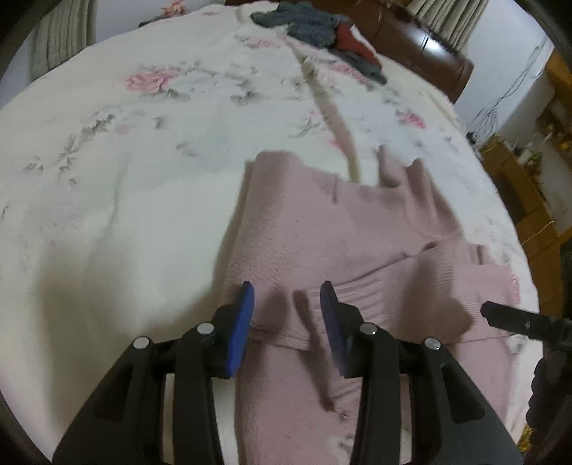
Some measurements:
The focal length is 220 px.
Which is farther away in this picture, the spot at pixel (180, 88) or the flowered bed at pixel (142, 161)? That would be the spot at pixel (180, 88).
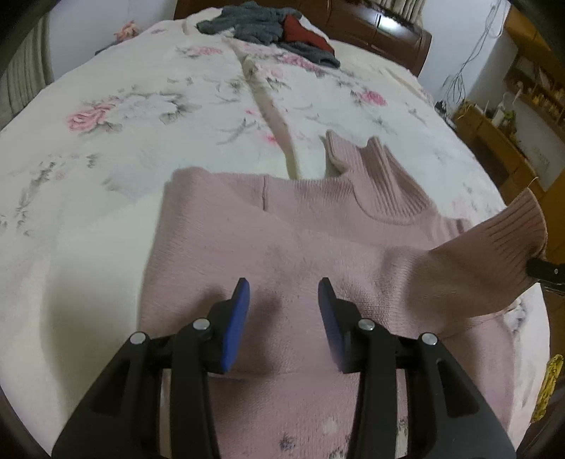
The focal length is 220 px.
Which is farther away in this picture, the pink knitted sweater at pixel (267, 240) or the floral bedspread at pixel (142, 117)? That would be the floral bedspread.
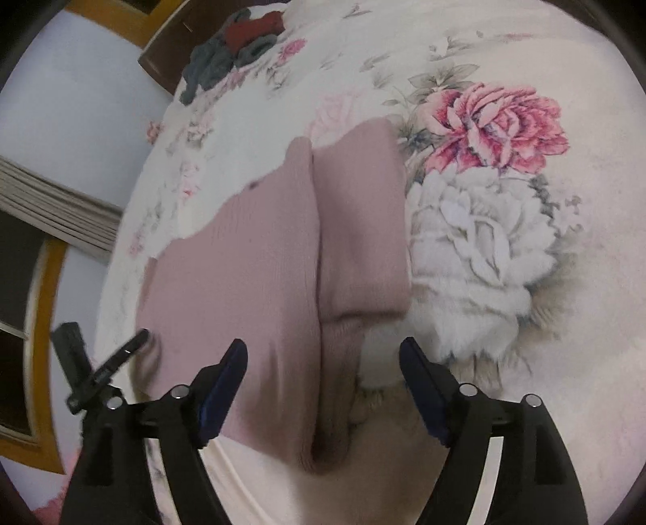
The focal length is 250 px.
Which is farther away in this picture, the spot at pixel (289, 246) or the folded sleeve at pixel (363, 225)? That would be the spot at pixel (289, 246).
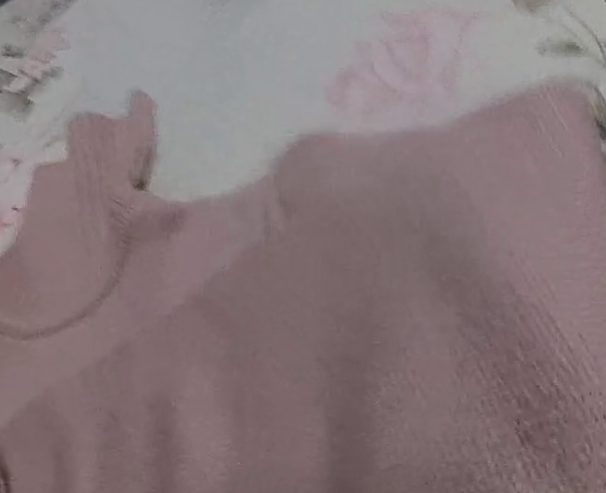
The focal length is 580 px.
Which is farther away in this picture, the spot at pixel (116, 233) or the sweater at pixel (368, 337)? That would be the spot at pixel (116, 233).
